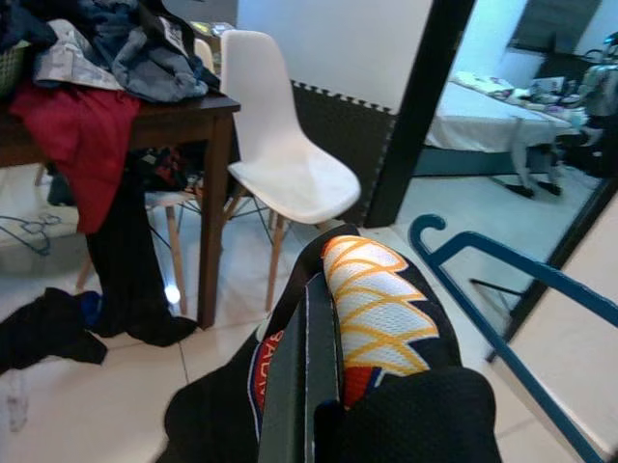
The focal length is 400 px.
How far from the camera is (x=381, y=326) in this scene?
7.9 cm

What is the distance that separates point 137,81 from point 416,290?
0.767 meters

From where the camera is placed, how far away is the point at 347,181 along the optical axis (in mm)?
1343

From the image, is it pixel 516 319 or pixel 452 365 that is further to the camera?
pixel 516 319

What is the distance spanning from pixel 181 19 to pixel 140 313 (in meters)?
0.803

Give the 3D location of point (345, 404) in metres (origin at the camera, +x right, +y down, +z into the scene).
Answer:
(0.006, 0.031, 0.070)

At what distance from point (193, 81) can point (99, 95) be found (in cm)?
17.3

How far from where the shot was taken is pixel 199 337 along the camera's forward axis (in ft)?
3.996

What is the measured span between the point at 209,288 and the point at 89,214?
483 mm

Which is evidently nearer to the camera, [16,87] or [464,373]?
[464,373]

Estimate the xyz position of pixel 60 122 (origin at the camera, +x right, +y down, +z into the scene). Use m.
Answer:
(-0.389, -0.166, 0.610)

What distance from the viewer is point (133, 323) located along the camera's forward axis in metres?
1.155

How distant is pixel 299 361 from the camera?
0.248ft

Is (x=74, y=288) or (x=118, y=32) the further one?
(x=74, y=288)

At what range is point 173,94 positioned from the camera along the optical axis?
29.37 inches

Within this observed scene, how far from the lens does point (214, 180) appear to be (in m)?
0.935

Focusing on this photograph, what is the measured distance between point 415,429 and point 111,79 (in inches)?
31.14

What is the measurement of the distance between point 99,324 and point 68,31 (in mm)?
815

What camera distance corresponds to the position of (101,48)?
0.694 meters

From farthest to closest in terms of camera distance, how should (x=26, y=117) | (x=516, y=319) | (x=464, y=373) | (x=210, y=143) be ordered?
(x=516, y=319) > (x=210, y=143) > (x=26, y=117) > (x=464, y=373)

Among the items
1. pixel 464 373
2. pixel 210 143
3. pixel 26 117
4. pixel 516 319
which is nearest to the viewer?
pixel 464 373

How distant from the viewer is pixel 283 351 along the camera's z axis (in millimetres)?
82

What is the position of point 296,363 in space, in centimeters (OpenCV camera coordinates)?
(-0.3, 2.6, 7.6)
